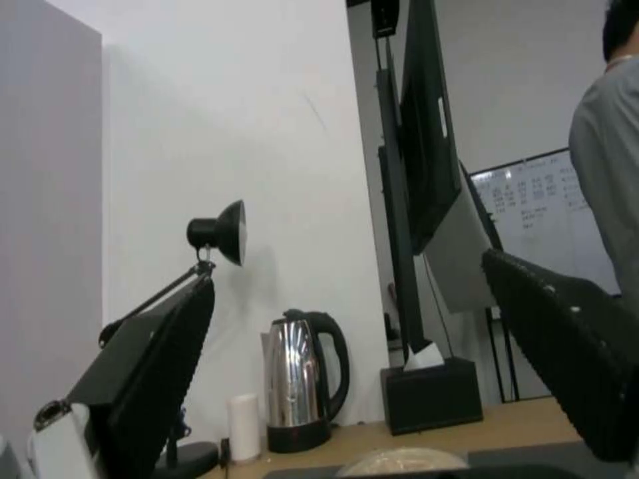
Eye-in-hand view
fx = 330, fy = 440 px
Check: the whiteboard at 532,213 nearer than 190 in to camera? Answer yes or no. Yes
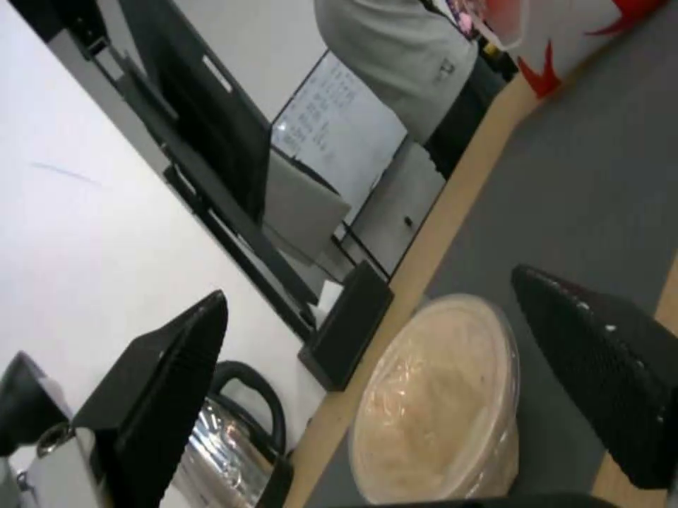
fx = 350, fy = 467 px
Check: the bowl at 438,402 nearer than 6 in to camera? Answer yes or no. No
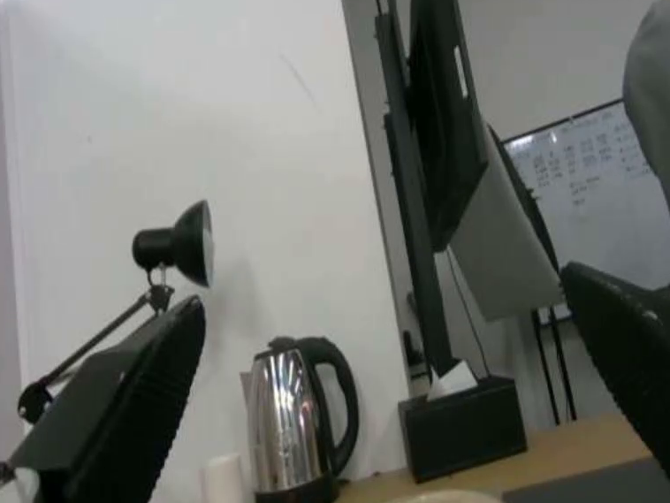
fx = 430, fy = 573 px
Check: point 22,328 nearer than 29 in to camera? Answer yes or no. No
